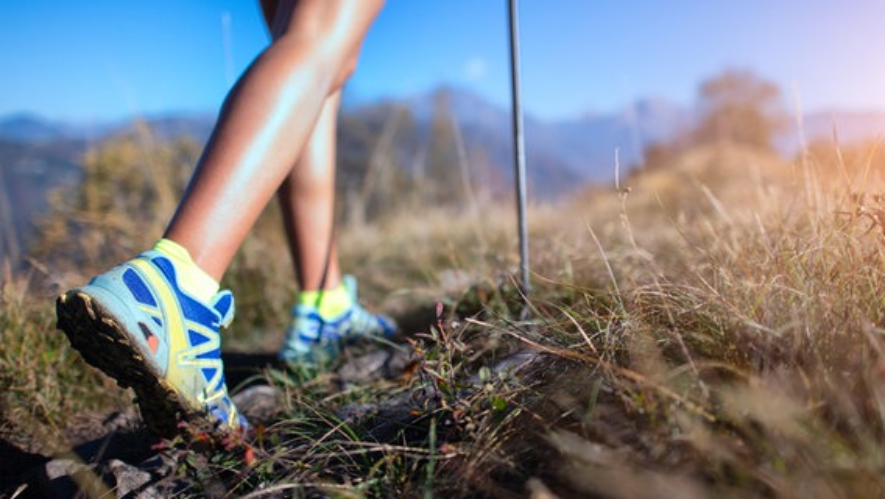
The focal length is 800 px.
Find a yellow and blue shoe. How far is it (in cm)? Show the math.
Pixel: (155, 342)
Edge pixels: (97, 276), (234, 429)
Size in the image = sqrt((234 - 97)**2 + (429 - 276)**2) = 205 px
True size ~ 22.5 cm
Distance = focal length * true size / size in the image = 800 * 22.5 / 205 = 87.8 cm
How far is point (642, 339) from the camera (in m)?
0.805
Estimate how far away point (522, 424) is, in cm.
78.3
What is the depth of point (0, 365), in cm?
114.0
